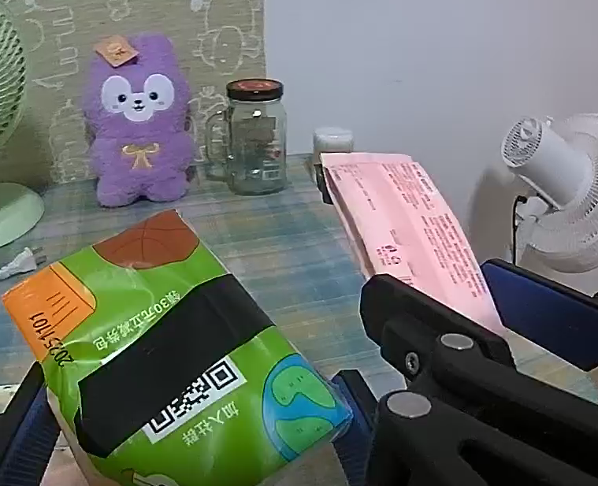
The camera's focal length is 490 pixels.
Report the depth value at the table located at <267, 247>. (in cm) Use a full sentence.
The distance from the camera to the table located at <267, 247> is 52.4 centimeters.
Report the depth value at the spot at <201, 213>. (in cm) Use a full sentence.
The distance from the camera to the spot at <201, 213> is 57.8 centimeters.
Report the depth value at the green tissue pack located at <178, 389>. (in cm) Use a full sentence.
The distance from the camera to the green tissue pack located at <178, 389> is 9.4 centimeters.
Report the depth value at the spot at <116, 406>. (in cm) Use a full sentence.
The distance from the camera to the spot at <116, 406> is 9.1 centimeters.
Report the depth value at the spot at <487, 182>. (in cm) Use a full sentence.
The distance from the camera to the spot at <487, 182> is 92.2 centimeters.
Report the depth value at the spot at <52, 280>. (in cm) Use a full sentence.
The distance from the camera to the spot at <52, 280> is 10.3 centimeters.
